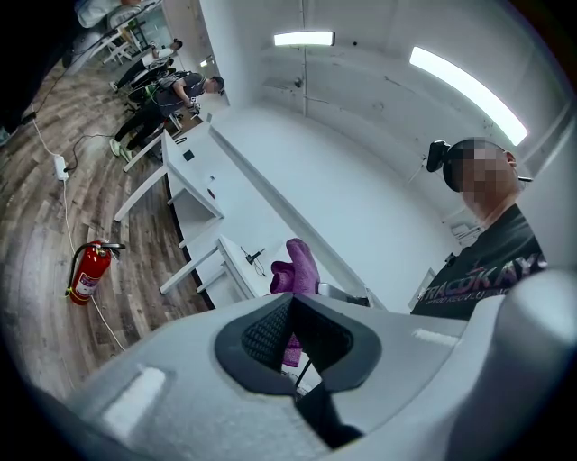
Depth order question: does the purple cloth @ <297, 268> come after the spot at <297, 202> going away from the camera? Nope.
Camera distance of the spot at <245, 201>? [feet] 5.6 ft.
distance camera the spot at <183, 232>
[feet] 5.2 ft.
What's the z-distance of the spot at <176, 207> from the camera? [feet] 5.7 ft.
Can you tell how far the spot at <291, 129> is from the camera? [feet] 6.7 ft.
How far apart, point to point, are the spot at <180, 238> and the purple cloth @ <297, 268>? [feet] 6.7 ft.
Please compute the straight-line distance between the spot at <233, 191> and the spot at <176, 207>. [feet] 3.3 ft.
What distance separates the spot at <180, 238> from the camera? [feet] 5.1 ft.
